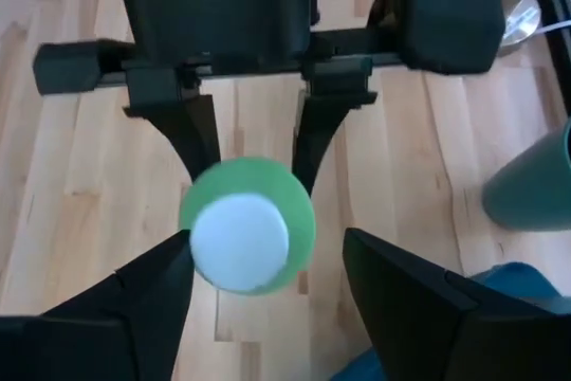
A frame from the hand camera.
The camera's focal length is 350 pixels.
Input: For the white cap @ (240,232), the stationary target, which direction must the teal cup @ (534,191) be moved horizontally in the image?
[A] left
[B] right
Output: A
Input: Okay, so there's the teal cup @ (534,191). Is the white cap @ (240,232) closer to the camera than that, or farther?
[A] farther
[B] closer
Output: B
